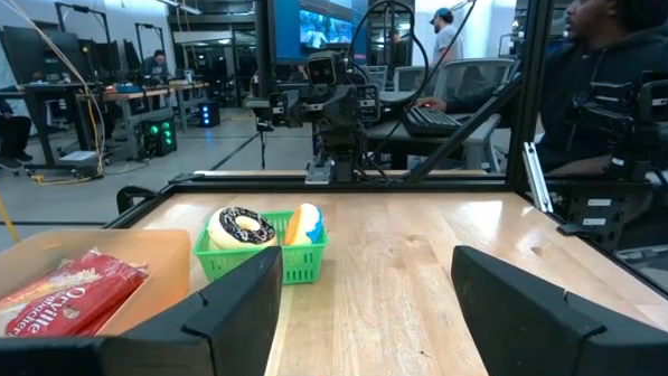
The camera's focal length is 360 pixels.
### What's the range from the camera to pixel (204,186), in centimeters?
77.0 cm.

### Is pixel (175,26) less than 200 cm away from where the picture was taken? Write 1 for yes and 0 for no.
0

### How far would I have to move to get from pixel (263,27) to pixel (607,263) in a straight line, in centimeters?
About 103.7 cm apart.

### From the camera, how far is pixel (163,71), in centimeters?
Estimated at 524.6 cm.

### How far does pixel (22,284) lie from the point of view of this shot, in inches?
The camera is 15.5 in from pixel (22,284).

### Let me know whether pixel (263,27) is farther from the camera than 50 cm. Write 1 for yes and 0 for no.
1

